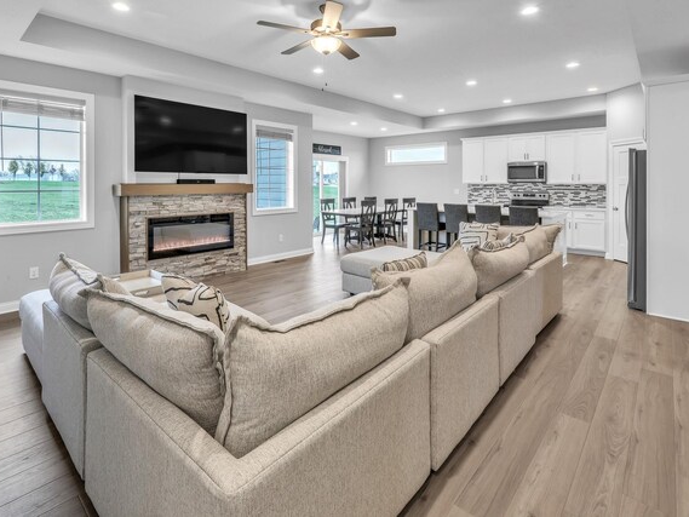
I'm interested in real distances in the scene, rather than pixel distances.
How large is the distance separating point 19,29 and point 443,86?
5.45 meters

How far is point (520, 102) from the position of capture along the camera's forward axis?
8.17 metres

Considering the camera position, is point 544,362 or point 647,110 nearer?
point 544,362

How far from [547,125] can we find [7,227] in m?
9.08

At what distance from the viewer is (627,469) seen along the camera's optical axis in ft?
6.35

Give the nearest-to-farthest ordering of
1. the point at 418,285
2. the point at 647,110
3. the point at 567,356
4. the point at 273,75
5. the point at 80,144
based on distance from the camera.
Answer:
1. the point at 418,285
2. the point at 567,356
3. the point at 647,110
4. the point at 80,144
5. the point at 273,75

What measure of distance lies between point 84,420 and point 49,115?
14.0ft

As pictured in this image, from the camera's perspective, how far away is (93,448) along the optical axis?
1553mm

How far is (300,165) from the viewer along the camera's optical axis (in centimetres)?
772

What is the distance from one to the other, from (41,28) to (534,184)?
825cm

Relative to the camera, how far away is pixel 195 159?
19.2 feet

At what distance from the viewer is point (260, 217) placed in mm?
7156

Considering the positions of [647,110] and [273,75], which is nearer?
[647,110]

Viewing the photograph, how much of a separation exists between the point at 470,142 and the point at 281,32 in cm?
602

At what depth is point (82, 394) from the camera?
1.66 meters

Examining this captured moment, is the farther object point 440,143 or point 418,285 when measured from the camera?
point 440,143

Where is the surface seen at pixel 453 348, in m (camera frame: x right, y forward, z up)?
(0.47, 1.88, -0.39)

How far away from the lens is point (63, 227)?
4762 mm

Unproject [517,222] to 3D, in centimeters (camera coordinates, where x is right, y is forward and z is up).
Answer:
(242, 611, 51)

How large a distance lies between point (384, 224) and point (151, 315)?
8.16m

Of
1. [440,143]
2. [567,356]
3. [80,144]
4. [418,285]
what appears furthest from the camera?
[440,143]

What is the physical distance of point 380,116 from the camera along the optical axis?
8389 millimetres

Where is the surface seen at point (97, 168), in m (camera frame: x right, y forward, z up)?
(-2.92, 5.01, 1.06)
